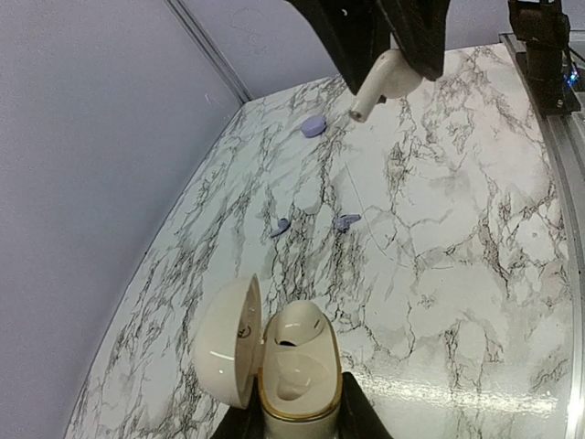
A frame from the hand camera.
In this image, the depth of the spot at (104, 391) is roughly 16.3 inches.
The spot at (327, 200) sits 16.9 inches from the camera.
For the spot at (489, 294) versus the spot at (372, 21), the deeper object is the spot at (489, 294).
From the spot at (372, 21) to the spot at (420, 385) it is 10.6 inches.
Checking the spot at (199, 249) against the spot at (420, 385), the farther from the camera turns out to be the spot at (199, 249).
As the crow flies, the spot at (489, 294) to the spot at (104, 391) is 23.3 inches.
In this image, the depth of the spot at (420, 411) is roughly 8.5 inches.
